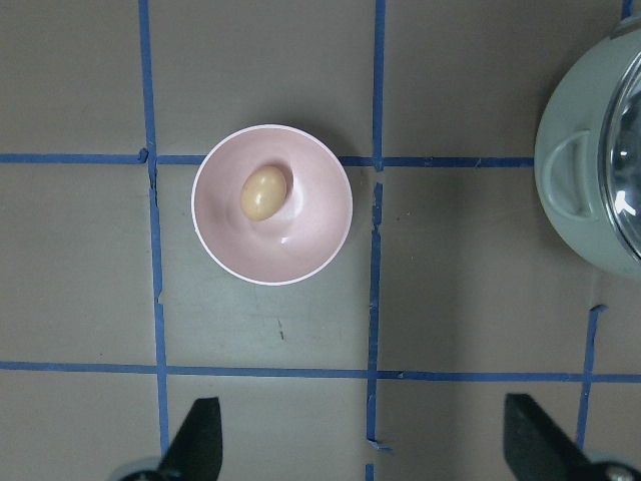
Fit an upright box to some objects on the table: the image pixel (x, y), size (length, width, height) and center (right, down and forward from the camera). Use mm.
- pink bowl: [313, 222], [147, 144, 68], [-45, -37, 460] mm

